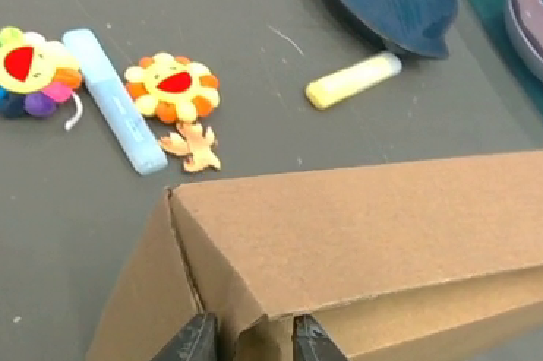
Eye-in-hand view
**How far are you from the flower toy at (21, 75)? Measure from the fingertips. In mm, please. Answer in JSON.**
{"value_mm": 294}

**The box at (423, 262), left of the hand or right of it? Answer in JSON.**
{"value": "right"}

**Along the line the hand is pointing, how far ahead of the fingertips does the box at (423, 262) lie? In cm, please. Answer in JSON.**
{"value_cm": 2.5}

